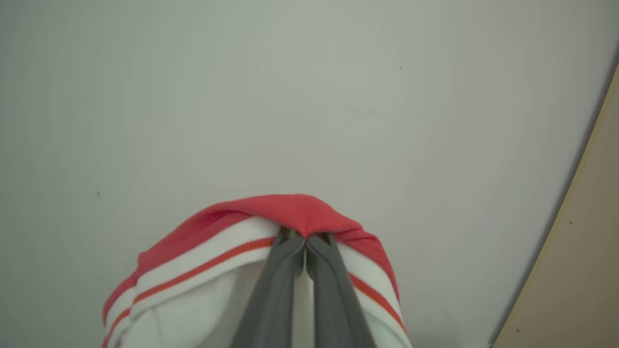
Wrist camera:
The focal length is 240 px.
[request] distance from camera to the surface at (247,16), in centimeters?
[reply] 32.7 cm
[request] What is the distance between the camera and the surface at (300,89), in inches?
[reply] 14.7 in
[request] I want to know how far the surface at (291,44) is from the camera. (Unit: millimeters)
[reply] 347 mm
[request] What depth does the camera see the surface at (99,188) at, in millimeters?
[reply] 342 mm
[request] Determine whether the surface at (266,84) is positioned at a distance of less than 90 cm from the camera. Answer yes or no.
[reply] yes
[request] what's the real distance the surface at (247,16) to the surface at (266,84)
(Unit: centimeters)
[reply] 9.3 cm
